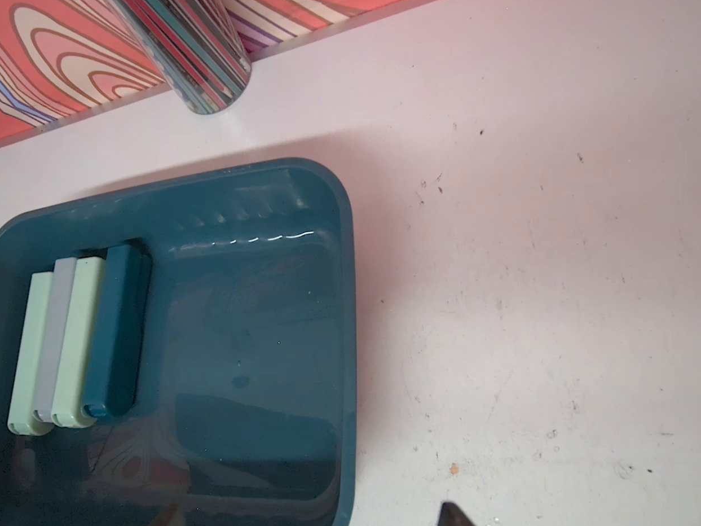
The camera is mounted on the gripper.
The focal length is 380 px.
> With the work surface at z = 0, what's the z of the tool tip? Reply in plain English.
The tool tip's height over the work surface is 182 mm.
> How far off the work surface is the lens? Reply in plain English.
The lens's height over the work surface is 283 mm.
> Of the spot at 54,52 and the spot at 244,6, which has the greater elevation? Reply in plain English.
The one that's higher is the spot at 54,52.
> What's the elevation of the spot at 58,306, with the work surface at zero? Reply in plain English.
The spot at 58,306 is 29 mm above the work surface.
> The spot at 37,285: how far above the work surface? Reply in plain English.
Measured up from the work surface, the spot at 37,285 is at 31 mm.
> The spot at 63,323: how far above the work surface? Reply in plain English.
Relative to the work surface, the height of the spot at 63,323 is 29 mm.
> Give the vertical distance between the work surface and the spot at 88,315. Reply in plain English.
Relative to the work surface, the height of the spot at 88,315 is 30 mm.
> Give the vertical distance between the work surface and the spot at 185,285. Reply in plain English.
Measured up from the work surface, the spot at 185,285 is at 0 mm.
